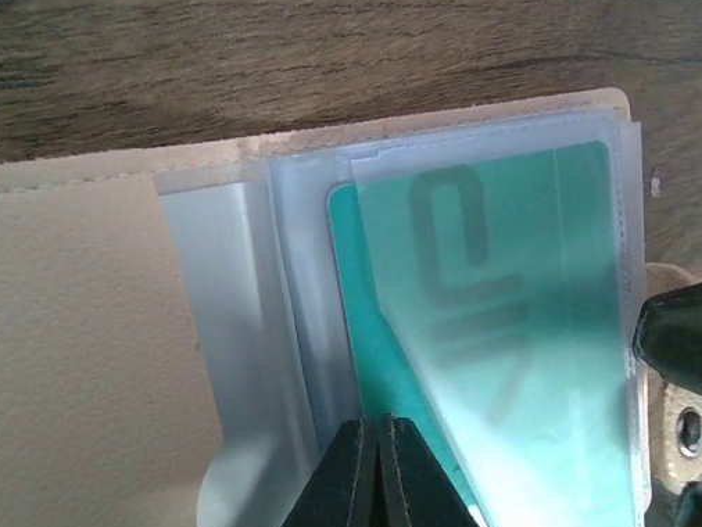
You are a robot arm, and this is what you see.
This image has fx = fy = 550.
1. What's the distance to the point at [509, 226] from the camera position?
9.6 cm
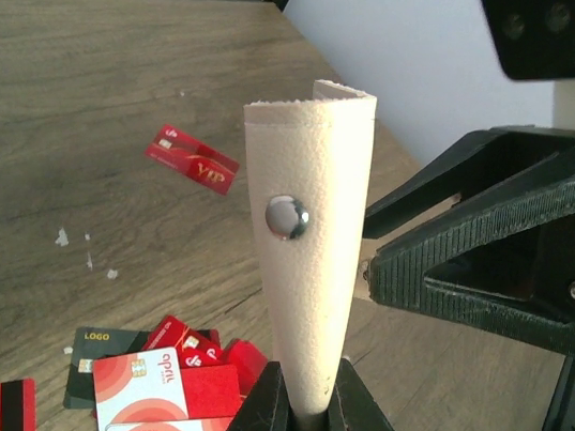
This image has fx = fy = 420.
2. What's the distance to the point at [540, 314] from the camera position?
12.1 cm
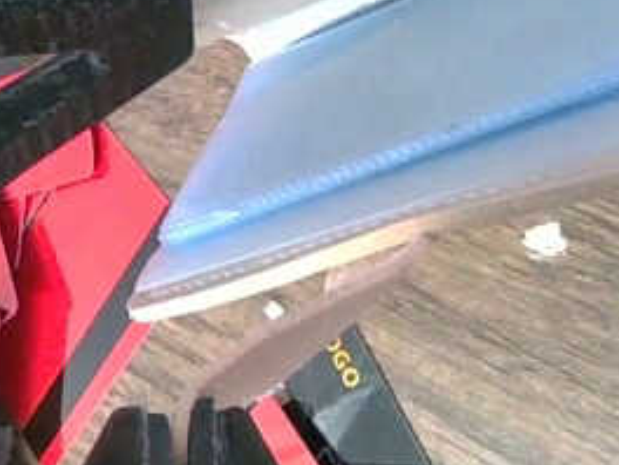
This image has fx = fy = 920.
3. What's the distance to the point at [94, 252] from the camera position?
24.5 cm
